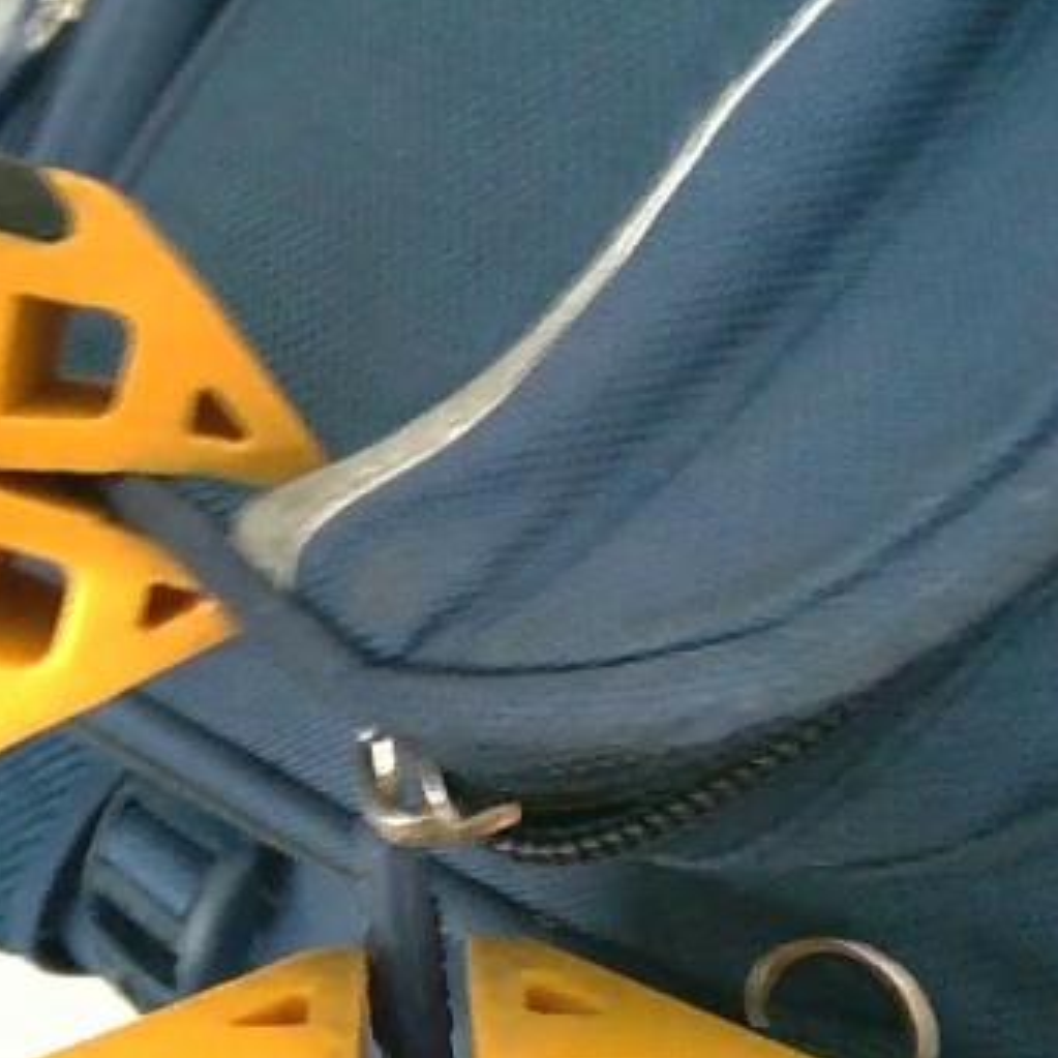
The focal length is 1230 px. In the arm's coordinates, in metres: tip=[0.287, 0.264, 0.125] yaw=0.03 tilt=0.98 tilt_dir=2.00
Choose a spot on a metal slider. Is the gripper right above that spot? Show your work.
Metal slider: pixel (429, 802)
Spot straight below the gripper: (423, 1001)
Offset right in the image ≈ 0.004 m
Offset up in the image ≈ 0.014 m
Image right, in the arm's axes = (cos(yaw), sin(yaw)) = (cos(0.03), sin(0.03)) = (1.000, 0.030)
Image up, in the arm's axes = (-sin(yaw), cos(yaw)) = (-0.030, 1.000)
Move = offset right × image right + offset up × image up = 0.004 × (1.000, 0.030) + 0.014 × (-0.030, 1.000) = (0.004, 0.014) m
Goal = tip + move = (0.287, 0.264) + (0.004, 0.014) = (0.291, 0.278) m
Length of the move = √(0.004² + 0.014²) = 0.015 m
Lined up (within 0.02 m)? 0.015 < 0.02, so yes
